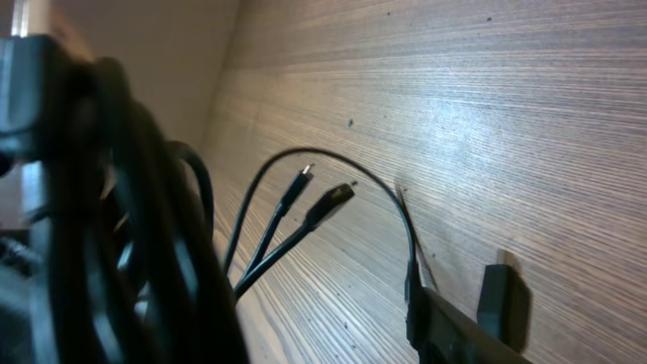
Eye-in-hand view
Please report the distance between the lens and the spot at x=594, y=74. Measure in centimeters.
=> Close to 22 cm.
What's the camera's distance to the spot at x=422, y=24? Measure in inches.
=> I'd say 13 in.
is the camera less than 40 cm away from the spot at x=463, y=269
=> Yes.
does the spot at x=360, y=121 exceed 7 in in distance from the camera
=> Yes.
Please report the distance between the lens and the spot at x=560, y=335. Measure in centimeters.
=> Estimated at 21 cm.
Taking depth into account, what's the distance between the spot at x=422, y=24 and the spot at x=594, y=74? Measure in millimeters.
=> Best guess: 168 mm.
